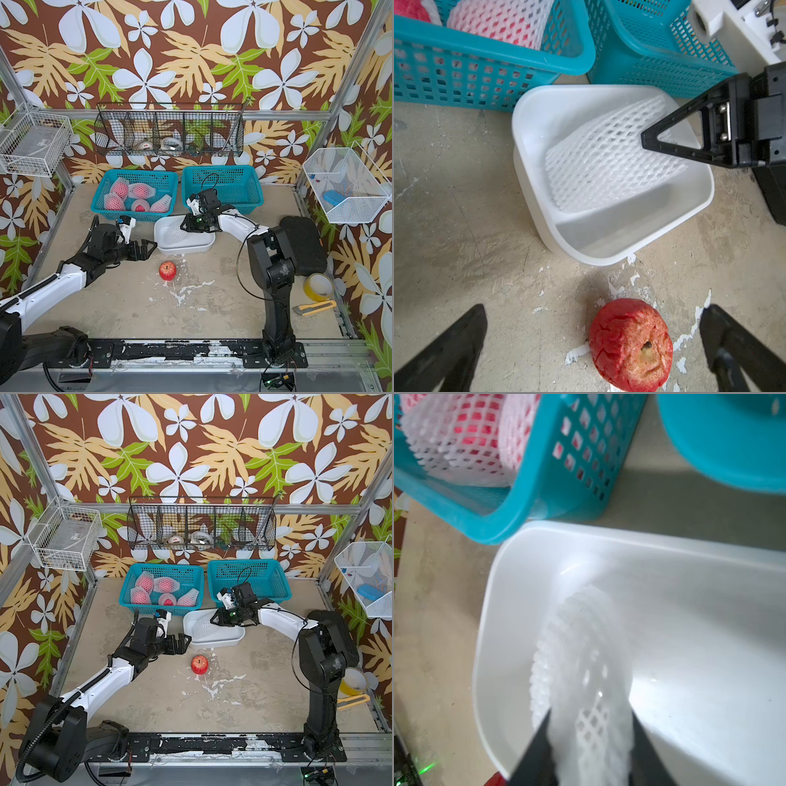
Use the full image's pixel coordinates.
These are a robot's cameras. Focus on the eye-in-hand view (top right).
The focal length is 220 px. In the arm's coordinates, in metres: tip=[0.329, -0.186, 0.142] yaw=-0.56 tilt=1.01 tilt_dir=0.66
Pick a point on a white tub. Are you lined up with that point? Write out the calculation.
White tub: at (606, 238)
Spot straight below the gripper: (526, 311)
Error right in the image ≈ 0.082 m
Error up in the image ≈ 0.072 m
Image right, in the arm's axes = (cos(yaw), sin(yaw)) = (cos(-0.56), sin(-0.56)) = (0.847, -0.531)
Image up, in the arm's axes = (-sin(yaw), cos(yaw)) = (0.531, 0.847)
Move = error right · image right + error up · image up = 0.082 · (0.847, -0.531) + 0.072 · (0.531, 0.847) = (0.108, 0.017) m
Goal = tip + move = (0.329, -0.186) + (0.108, 0.017) = (0.437, -0.169) m
Distance to move = √(0.108² + 0.017²) = 0.109 m
Lined up (within 0.02 m)? 0.109 ≥ 0.02, so no
